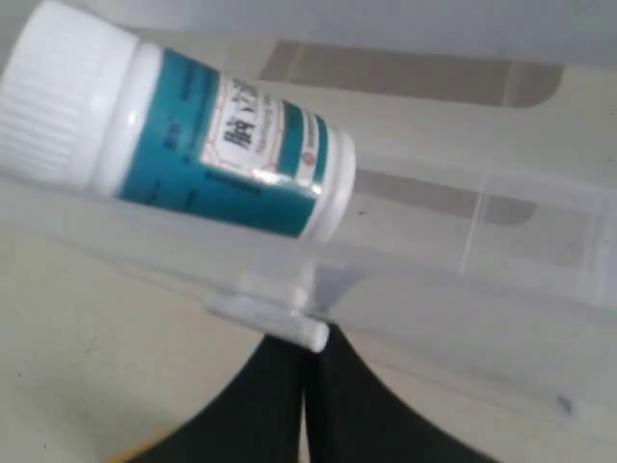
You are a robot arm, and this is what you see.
Prompt: Can you tell how far the spot at pixel (29, 313) is from the camera?
Response: 0.390 m.

Prompt: Can you tell how far the spot at pixel (165, 313) is from the camera?
Response: 0.348 m.

Prompt: Can you tell how far the spot at pixel (288, 341) is from the camera?
Response: 0.097 m.

Prompt: Can you tell how far the spot at pixel (83, 344) is from the camera?
Response: 0.357 m.

Prompt: Can you tell how far the spot at pixel (386, 147) is from the camera?
Response: 0.348 m.

Prompt: Can you tell how far the spot at pixel (410, 166) is from the camera?
Response: 0.334 m.

Prompt: What's the range from the camera to the spot at pixel (221, 438)?
Response: 0.063 m.

Prompt: how far away is the spot at pixel (83, 344) from the spot at pixel (410, 166)
Response: 0.273 m.

